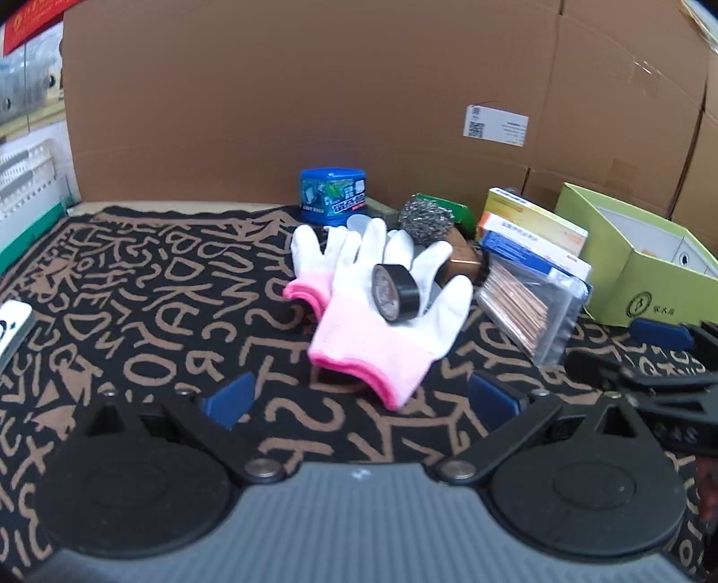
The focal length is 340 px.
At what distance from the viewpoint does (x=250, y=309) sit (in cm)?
24.3

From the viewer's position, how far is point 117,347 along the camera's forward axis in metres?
0.192

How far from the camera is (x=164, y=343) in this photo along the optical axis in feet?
0.671

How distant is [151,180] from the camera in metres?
0.375

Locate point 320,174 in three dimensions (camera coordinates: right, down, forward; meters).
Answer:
(-0.041, -0.121, 0.327)

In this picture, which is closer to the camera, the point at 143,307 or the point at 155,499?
the point at 155,499

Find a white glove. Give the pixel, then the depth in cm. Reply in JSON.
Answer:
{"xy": [382, 332], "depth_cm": 21.0}

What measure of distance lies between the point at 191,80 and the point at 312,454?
0.404 meters

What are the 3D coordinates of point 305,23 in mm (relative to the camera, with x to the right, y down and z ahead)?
(-58, -288, 268)

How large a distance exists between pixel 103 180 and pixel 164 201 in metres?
0.123

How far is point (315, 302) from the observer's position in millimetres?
215

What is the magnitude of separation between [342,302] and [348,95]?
0.815 ft

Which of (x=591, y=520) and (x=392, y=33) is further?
(x=392, y=33)

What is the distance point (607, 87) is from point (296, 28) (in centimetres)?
39.0

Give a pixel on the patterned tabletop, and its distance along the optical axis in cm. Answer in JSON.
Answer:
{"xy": [135, 314], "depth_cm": 22.0}

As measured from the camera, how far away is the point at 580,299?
0.223 m

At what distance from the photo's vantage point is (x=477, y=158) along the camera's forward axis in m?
0.363

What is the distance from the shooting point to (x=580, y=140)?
1.095 ft

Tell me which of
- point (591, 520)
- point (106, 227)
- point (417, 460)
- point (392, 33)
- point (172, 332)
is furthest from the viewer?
point (106, 227)
